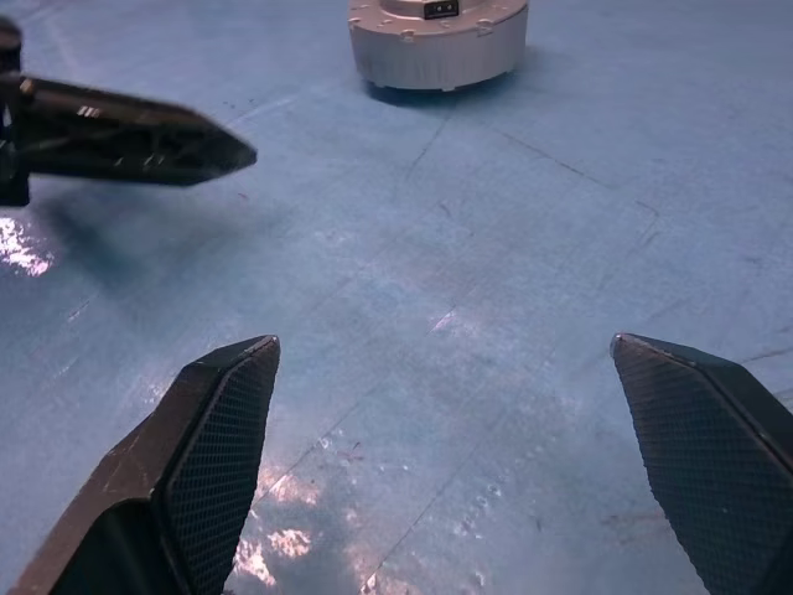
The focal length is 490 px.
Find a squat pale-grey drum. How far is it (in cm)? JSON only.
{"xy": [438, 40], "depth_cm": 22.8}
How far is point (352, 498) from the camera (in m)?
0.123
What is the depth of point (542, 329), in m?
0.152
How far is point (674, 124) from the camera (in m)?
0.222
